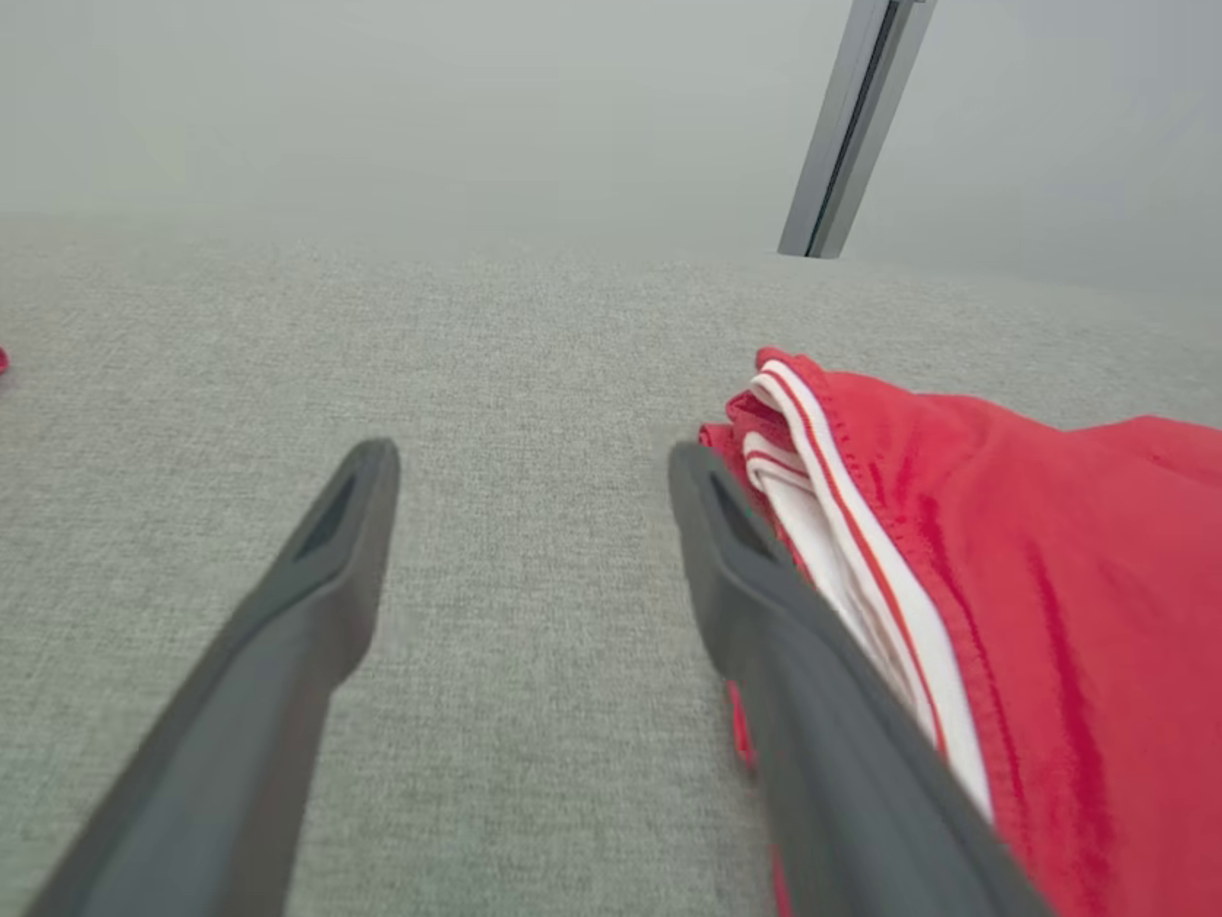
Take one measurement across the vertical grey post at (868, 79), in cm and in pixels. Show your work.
Actual span ≈ 6.3 cm
Opposite edges: (834, 67), (901, 91)
Apparent span = √((901 − 834)² + (91 − 67)²) = 71 px
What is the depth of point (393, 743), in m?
0.15
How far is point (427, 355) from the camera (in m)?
0.27
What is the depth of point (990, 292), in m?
0.37
